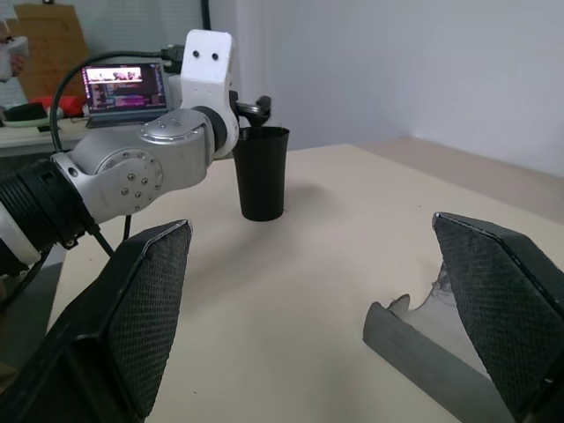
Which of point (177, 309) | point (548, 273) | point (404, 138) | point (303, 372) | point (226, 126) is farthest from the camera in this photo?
point (404, 138)

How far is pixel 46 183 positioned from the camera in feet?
0.72

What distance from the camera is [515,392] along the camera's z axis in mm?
67

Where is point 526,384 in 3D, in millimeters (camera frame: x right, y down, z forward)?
(46, 32, 64)

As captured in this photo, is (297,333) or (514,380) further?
(297,333)

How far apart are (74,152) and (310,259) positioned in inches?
9.49

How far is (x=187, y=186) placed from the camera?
292 millimetres

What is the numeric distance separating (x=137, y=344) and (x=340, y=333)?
238 millimetres

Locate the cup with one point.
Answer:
(263, 173)

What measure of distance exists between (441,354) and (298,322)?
114 millimetres

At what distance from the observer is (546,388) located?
0.06 m

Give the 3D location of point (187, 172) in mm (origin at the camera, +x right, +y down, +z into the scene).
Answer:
(-75, -31, 283)

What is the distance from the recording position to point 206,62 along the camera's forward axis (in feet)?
1.03

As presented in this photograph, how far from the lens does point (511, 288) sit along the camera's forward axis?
68 millimetres

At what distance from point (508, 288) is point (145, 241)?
0.07 metres

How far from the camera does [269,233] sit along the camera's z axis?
1.419ft

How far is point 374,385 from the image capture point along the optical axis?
235 millimetres
